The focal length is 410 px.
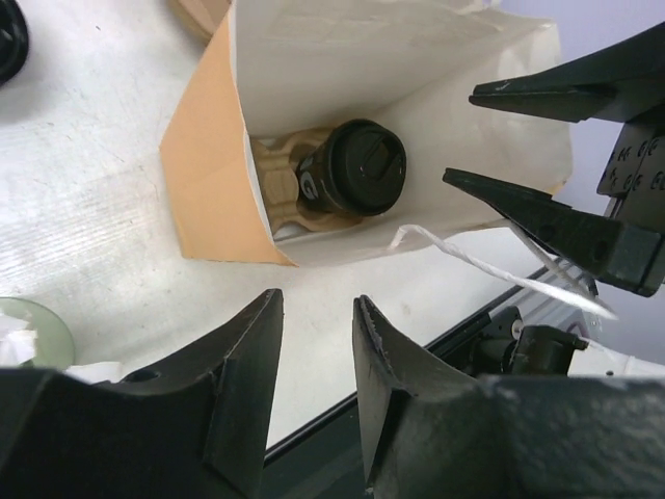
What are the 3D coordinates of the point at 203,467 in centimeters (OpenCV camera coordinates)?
(-2.1, 3.5, 6.6)

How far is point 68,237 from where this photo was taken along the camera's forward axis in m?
0.361

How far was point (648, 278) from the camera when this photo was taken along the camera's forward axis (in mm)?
142

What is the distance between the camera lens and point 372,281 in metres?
0.508

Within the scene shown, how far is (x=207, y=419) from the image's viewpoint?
6.6 cm

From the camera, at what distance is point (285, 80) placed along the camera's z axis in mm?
294

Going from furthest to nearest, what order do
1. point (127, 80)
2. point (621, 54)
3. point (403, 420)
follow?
point (127, 80)
point (621, 54)
point (403, 420)

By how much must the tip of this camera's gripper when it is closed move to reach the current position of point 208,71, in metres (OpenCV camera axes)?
(-0.060, -0.115, 0.067)

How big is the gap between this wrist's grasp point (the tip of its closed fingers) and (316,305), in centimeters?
32.4

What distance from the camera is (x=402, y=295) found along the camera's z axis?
528 millimetres

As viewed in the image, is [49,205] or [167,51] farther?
[167,51]

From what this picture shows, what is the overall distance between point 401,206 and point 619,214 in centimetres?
23.8

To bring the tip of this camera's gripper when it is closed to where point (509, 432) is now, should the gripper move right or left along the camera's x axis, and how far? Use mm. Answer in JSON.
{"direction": "right", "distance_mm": 19}

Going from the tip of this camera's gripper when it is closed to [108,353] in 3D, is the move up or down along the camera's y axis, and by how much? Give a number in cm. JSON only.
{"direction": "down", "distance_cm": 7.4}

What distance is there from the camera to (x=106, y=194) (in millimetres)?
378

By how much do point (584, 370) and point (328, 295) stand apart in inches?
11.25

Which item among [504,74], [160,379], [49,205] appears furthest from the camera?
[49,205]

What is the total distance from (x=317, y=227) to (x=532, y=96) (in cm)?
25.9

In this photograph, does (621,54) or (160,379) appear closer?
(160,379)

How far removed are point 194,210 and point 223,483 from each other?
0.799 feet

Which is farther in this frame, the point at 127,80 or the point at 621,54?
the point at 127,80

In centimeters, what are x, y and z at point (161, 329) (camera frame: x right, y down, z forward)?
(-16.3, 7.2, 39.2)

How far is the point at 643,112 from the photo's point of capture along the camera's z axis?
18.8 centimetres

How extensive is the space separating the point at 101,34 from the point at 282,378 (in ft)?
1.271

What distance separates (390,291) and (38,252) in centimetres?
37.3

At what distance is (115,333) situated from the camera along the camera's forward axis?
374 millimetres

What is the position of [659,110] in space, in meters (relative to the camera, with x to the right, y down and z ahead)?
(0.145, -0.063, 0.178)
